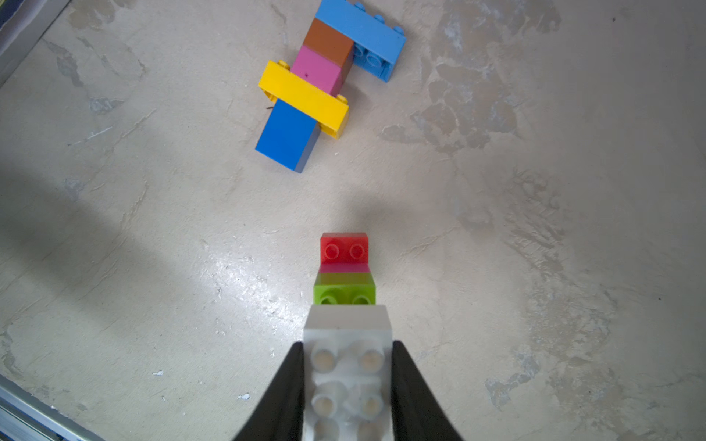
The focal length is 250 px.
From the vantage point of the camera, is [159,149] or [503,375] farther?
[503,375]

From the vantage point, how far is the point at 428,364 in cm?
23.4

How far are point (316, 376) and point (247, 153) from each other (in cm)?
17.9

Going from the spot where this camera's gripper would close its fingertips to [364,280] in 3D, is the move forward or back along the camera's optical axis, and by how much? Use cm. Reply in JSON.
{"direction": "forward", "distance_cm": 4.5}

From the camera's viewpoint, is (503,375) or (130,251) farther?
(503,375)

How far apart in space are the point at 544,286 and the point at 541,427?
13.4cm

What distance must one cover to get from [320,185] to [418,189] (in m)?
0.085

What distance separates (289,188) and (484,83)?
0.186 metres

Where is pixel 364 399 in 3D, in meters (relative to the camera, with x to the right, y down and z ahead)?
(0.005, 0.059, 0.087)

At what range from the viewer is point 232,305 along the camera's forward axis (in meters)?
0.224

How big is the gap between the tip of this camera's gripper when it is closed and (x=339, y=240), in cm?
7.5

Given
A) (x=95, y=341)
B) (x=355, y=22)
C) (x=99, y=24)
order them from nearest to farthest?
1. (x=355, y=22)
2. (x=99, y=24)
3. (x=95, y=341)

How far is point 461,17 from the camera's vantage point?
0.677 feet

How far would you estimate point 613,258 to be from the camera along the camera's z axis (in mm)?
228

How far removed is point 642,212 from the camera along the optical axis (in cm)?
22.5

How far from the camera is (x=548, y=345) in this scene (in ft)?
0.773

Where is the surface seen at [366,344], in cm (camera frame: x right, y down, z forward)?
(0.6, 4.2, 8.8)

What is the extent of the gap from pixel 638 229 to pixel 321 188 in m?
0.291

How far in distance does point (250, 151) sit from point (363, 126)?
0.322 ft

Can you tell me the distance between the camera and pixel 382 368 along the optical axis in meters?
0.088

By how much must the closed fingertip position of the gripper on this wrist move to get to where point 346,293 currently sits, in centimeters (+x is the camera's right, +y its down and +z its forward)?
(-0.2, -1.2, 4.1)

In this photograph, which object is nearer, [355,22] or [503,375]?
[355,22]

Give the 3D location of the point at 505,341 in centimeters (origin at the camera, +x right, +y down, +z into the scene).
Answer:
(14.7, 10.8, 23.4)

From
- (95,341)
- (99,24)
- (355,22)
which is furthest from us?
(95,341)

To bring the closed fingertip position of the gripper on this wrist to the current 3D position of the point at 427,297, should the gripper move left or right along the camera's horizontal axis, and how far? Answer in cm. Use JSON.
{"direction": "right", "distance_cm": 7.2}

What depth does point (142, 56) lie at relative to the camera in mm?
204

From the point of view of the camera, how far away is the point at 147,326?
0.224m
